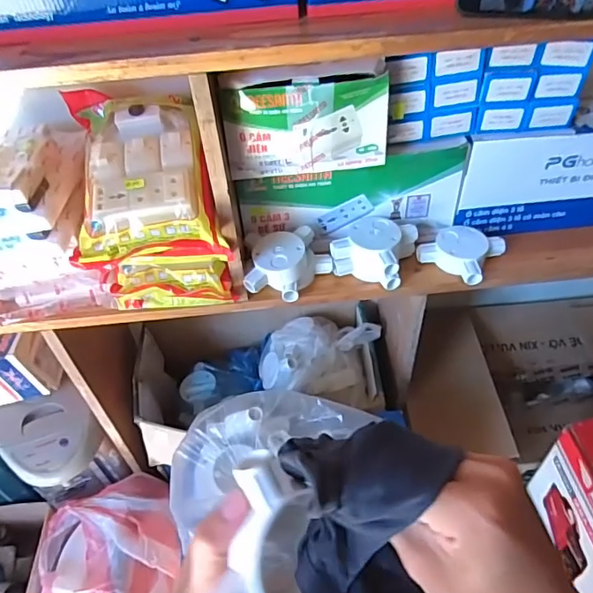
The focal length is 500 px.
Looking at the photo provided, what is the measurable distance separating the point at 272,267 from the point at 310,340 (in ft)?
0.960

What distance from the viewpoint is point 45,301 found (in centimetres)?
63.1

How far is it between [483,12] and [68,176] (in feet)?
1.514

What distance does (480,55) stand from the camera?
1.713 ft

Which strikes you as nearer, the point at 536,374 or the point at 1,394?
the point at 1,394

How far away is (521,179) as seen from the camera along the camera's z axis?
62.9 centimetres

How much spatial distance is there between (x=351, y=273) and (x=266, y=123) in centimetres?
22.6

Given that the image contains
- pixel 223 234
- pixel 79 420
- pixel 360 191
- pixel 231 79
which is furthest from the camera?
pixel 79 420

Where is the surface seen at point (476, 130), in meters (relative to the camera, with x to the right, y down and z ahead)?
(0.211, -0.194, 0.583)

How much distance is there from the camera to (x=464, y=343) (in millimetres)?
901

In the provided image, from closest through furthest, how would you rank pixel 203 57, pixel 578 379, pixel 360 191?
pixel 203 57 < pixel 360 191 < pixel 578 379

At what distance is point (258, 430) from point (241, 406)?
38 mm

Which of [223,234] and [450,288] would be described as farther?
[450,288]

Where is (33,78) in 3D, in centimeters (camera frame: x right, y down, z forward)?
(-37.3, -30.8, 70.8)

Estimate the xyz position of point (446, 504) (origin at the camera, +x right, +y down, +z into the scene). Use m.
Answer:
(0.067, 0.093, 0.224)

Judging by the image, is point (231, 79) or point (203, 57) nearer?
point (203, 57)

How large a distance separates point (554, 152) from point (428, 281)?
0.702 ft

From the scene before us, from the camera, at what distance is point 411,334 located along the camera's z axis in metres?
0.708

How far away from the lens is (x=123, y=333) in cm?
86.0

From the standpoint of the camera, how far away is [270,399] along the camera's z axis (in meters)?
0.640

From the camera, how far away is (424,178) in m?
0.610

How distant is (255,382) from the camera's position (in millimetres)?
900

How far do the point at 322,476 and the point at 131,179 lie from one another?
402 millimetres
